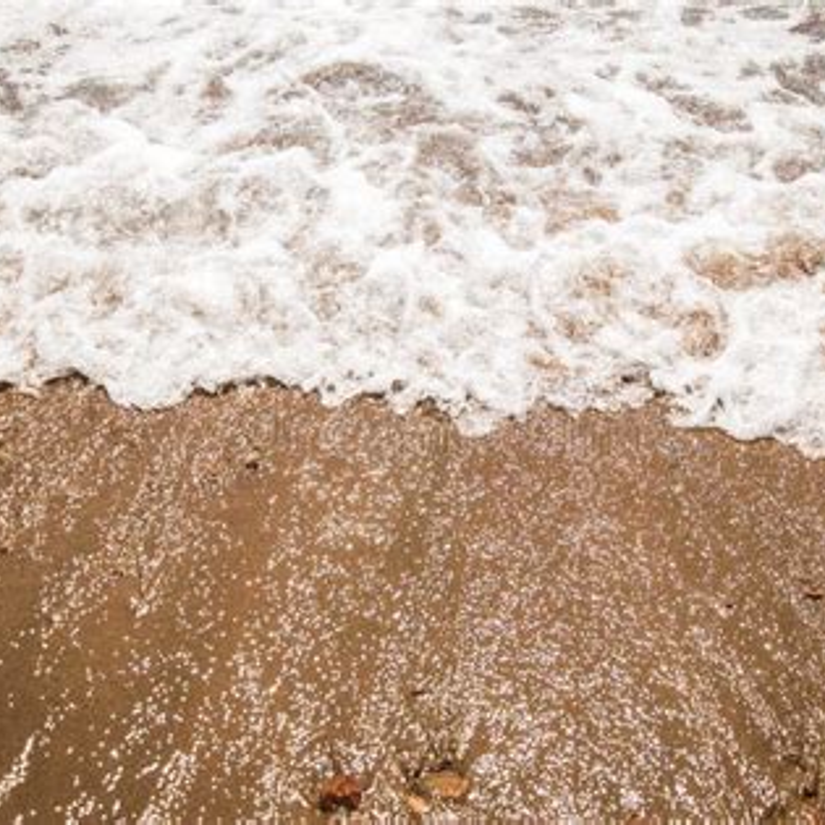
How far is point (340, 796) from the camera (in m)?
2.51
